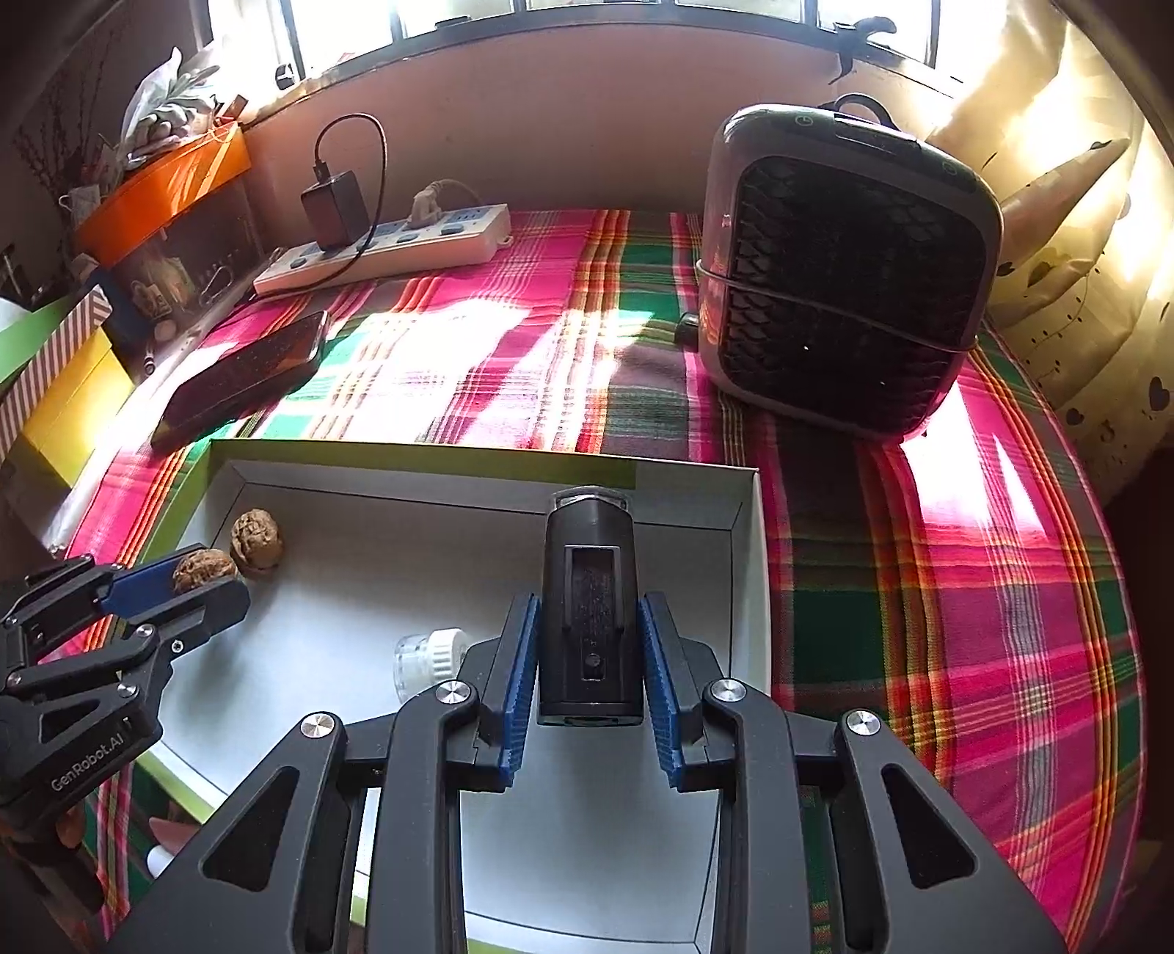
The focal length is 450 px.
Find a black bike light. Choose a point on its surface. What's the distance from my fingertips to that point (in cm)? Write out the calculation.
Where the fingertips would meet: pixel (587, 617), depth ≈ 12.9 cm
Black bike light: pixel (588, 650), depth ≈ 10.6 cm
Forward = object depth − fingertip depth = 10.6 − 12.9 = -2.3 cm
Right of the fingertips ≈ 0.0 cm
Down from the fingertips ≈ 0.2 cm
Straight-line distance = √(forward² + right² + down²) = √((-2.3)² + 0.0² + 0.2²) = 2.3 cm
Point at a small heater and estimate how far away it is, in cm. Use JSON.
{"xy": [845, 269], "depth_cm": 12.1}
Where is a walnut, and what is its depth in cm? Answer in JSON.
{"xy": [258, 548], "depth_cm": 14.4}
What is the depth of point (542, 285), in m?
0.276
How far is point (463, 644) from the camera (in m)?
0.123
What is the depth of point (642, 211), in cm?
35.6
